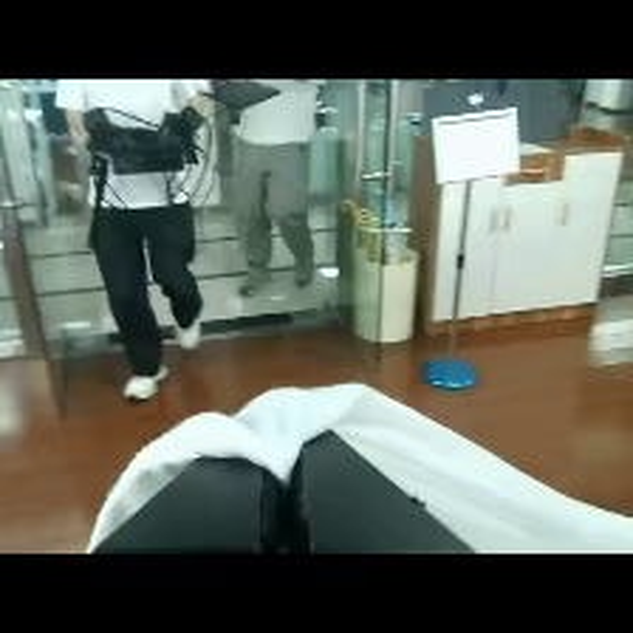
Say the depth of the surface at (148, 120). 1.65 m
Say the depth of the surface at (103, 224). 1.80 m
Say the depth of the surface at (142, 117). 1.65 m
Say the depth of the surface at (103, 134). 1.58 m
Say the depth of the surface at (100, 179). 1.67 m
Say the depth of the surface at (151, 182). 1.76 m
